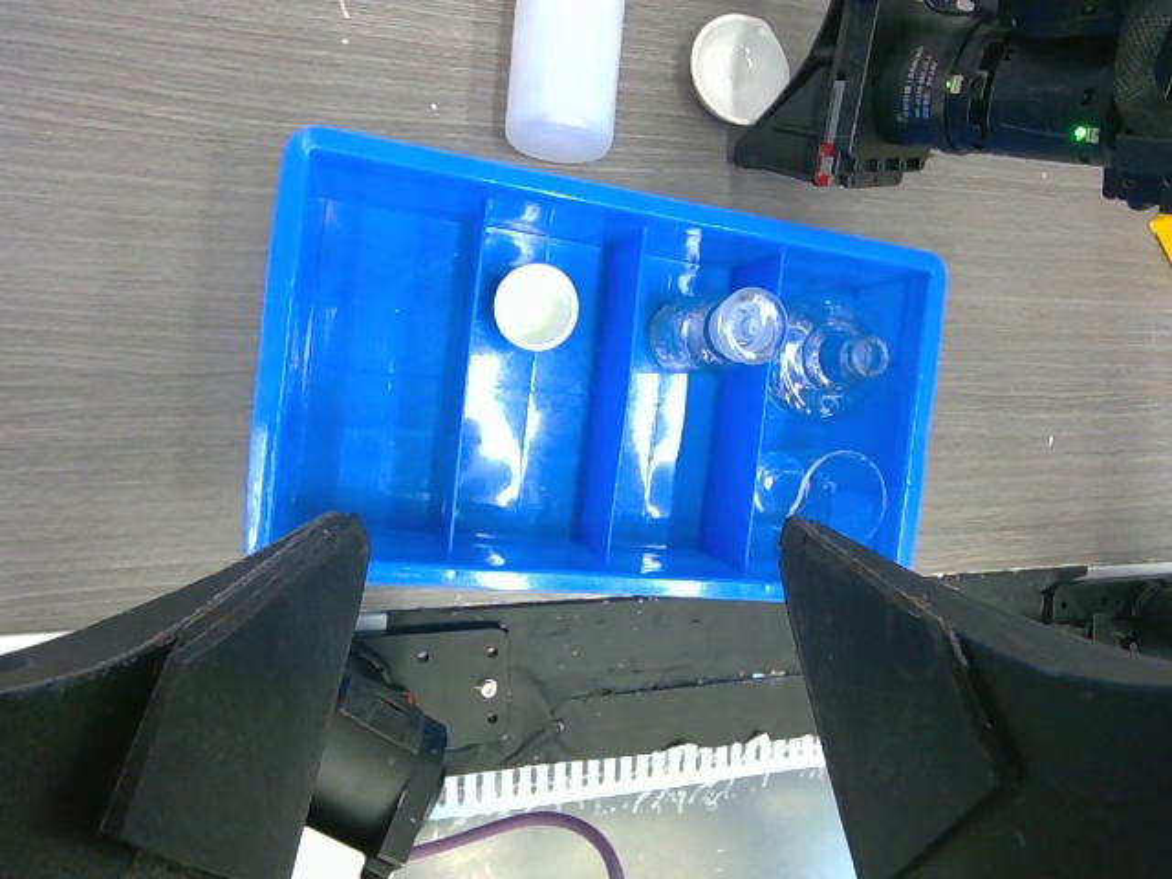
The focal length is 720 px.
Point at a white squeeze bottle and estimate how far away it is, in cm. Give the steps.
Location: (568, 41)
Endpoints: (509, 74), (615, 83)
Apparent size = √((615 - 509)² + (83 - 74)²) = 106 px
True size ≈ 5.6 cm
Distance from the camera = focal length × true size / apparent size = 720 × 5.6 / 106 = 38.0 cm
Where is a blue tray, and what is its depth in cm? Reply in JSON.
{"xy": [575, 467], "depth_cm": 43.2}
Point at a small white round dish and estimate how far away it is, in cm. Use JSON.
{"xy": [738, 55], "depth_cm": 42.8}
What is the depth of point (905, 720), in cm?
9.4
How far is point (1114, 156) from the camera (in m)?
0.27
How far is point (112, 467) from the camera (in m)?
0.37
